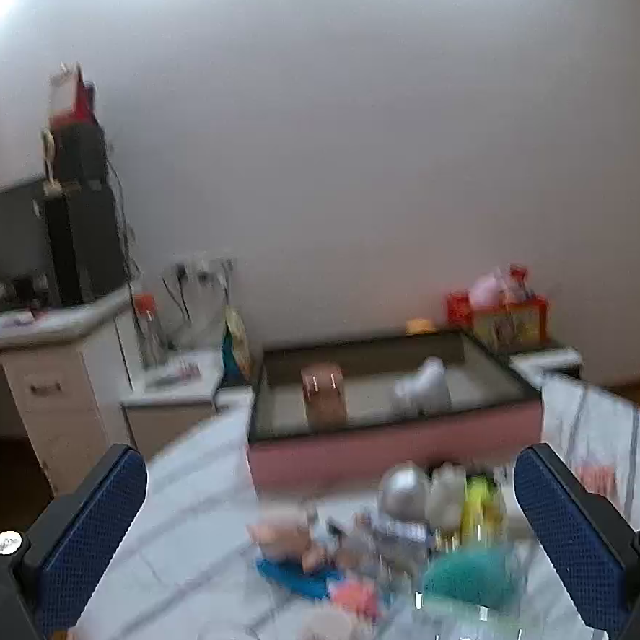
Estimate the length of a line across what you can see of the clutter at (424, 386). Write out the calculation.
True size ≈ 6.2 cm
Edge pixels: (392, 392), (447, 383)
Size in the image = √((447 - 392)² + (392 - 383)²) = 56 px
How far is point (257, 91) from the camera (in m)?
1.40
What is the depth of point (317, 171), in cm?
148.3
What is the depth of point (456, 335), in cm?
60.8
